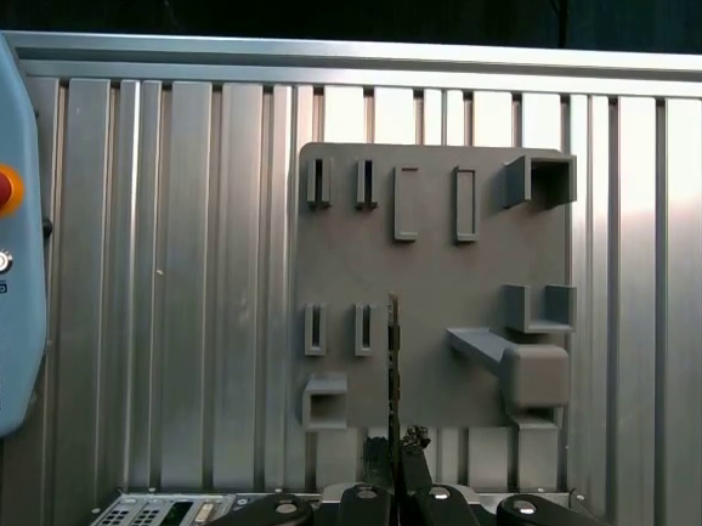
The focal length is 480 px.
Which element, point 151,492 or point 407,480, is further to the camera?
point 151,492

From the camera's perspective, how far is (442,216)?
1.209 feet

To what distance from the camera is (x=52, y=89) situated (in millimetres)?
371

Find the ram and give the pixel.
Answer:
(395, 361)

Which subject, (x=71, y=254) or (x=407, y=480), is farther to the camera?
(x=71, y=254)

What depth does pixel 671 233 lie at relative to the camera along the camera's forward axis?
1.236 feet

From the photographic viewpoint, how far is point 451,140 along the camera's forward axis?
375 mm

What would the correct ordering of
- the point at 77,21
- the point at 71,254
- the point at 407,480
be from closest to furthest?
1. the point at 407,480
2. the point at 71,254
3. the point at 77,21

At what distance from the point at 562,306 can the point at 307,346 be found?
0.18 metres

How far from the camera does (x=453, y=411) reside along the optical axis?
0.37m

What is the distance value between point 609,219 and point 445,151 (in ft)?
0.47

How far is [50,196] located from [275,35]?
939mm

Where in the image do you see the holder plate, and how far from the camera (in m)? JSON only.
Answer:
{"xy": [435, 289], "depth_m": 0.368}

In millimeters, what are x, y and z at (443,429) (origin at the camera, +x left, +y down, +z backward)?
(-72, 129, -374)

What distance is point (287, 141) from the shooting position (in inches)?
14.74

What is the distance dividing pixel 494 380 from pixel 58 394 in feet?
1.10

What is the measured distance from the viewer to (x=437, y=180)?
36.9 centimetres

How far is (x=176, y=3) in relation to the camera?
115.7cm

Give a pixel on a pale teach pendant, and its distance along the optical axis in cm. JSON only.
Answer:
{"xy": [0, 228], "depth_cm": 33.4}

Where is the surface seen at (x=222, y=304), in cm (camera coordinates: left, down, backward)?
(9.8, 3.2, -37.1)
